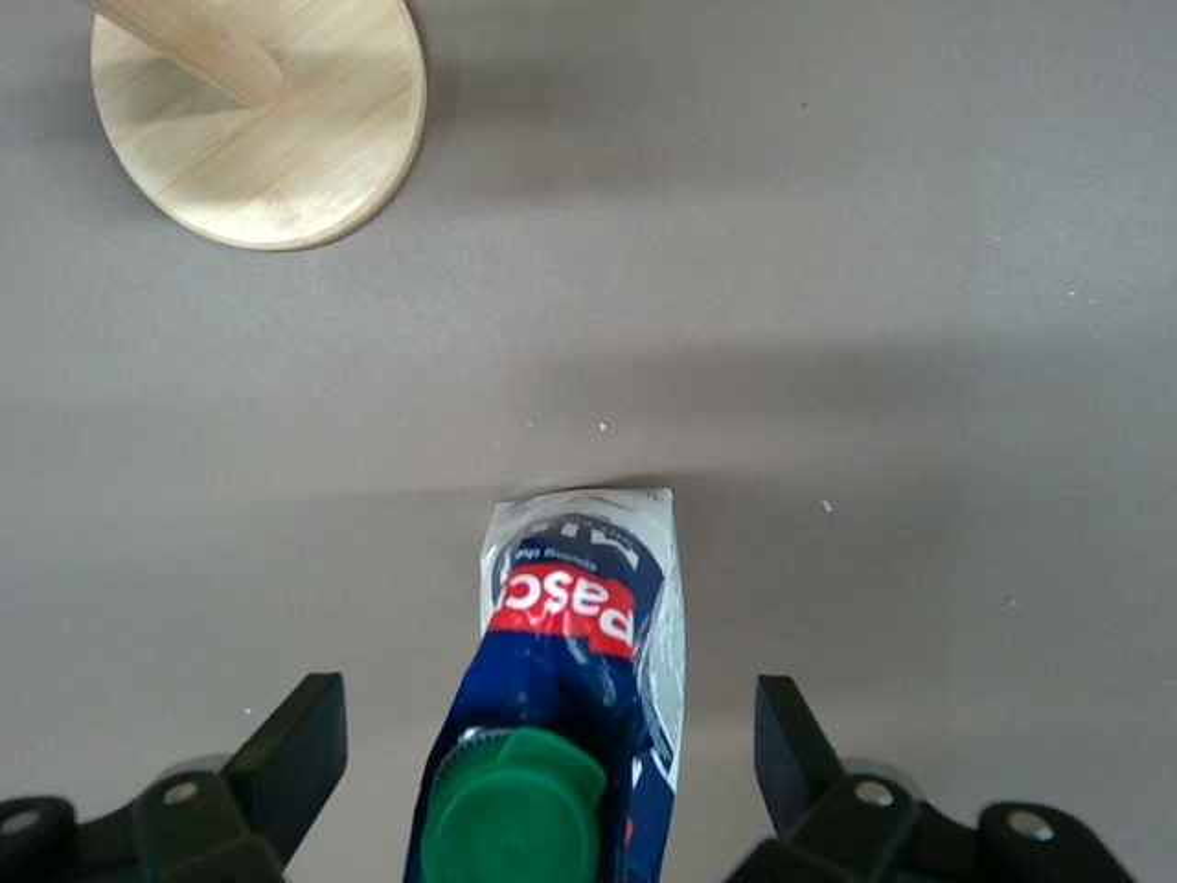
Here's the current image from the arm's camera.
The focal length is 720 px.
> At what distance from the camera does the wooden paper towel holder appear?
The distance from the camera to the wooden paper towel holder is 10.6 in.
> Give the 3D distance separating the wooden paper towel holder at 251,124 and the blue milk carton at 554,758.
As the crow flies, the wooden paper towel holder at 251,124 to the blue milk carton at 554,758 is 10.3 in.
